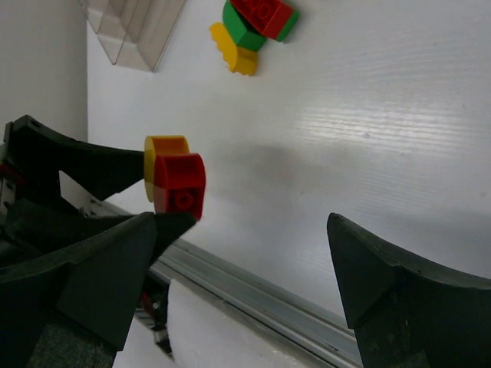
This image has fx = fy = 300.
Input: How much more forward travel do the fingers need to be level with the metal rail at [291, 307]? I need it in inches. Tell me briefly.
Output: Looking down the gripper's axis, the fingertips are behind the metal rail at [291, 307] by 1.0in.
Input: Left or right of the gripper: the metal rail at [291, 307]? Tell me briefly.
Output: The lateral correction needed for the metal rail at [291, 307] is to the right.
